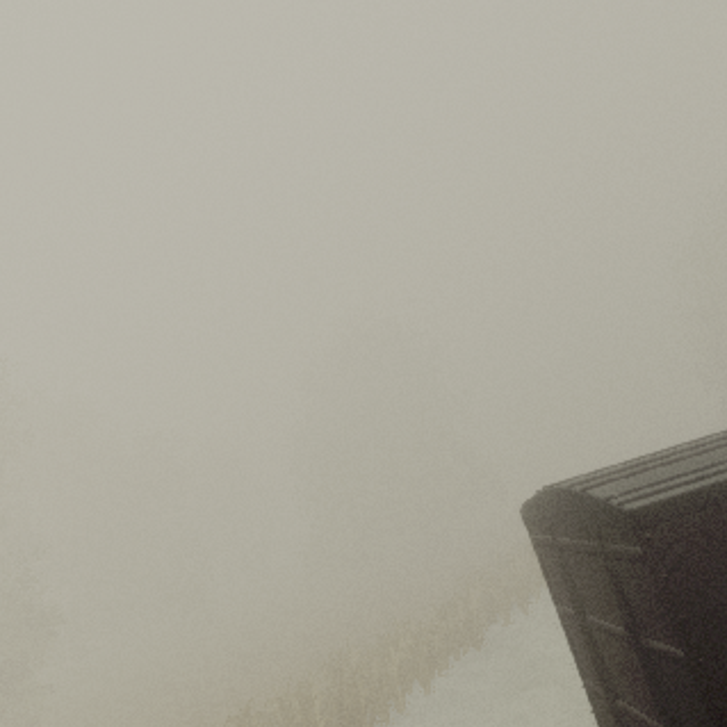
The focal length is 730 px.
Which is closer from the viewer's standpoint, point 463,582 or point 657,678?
point 657,678

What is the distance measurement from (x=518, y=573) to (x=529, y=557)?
2.83 metres

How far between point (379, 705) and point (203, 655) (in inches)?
906

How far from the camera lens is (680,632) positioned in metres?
6.87

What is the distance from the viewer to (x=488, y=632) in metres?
30.7

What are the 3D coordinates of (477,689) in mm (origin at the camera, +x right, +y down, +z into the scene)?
(3239, 9489, 24357)

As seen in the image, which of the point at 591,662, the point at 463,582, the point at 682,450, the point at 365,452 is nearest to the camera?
the point at 682,450

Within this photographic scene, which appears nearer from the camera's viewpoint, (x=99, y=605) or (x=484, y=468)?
(x=99, y=605)

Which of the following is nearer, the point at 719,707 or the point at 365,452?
the point at 719,707

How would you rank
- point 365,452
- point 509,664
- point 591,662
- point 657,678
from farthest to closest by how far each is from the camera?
1. point 365,452
2. point 509,664
3. point 591,662
4. point 657,678

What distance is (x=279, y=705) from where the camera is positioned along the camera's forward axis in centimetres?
2149

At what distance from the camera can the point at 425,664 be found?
2484cm

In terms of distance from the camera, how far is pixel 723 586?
22.9ft

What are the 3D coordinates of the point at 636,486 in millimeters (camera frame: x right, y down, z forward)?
(2586, 1102, 7602)

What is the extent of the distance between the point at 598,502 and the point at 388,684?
56.7 feet

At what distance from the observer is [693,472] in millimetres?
7531
